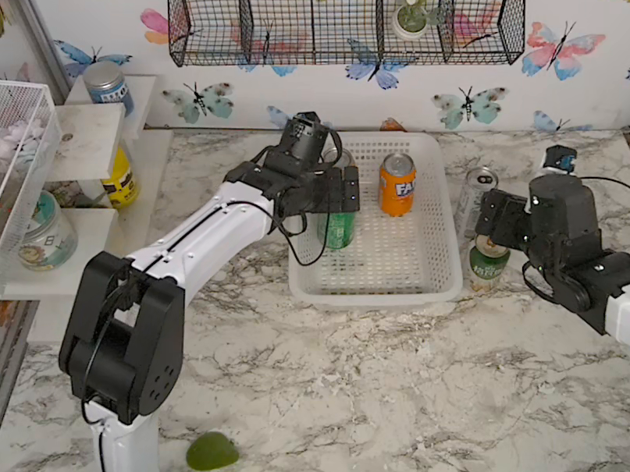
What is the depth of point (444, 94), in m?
1.193
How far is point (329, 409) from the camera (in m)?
0.871
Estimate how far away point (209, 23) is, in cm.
103.0
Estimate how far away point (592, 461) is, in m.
0.823
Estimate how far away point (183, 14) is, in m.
1.018
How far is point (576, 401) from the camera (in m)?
0.877
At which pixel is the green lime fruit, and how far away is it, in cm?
(217, 447), 82.1 cm
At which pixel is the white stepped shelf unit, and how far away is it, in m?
(134, 130), 1.021 m
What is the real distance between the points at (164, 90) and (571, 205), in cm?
85.4
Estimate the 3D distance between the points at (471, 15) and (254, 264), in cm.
57.7
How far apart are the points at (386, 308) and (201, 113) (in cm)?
57.9
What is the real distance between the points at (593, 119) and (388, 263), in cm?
55.8
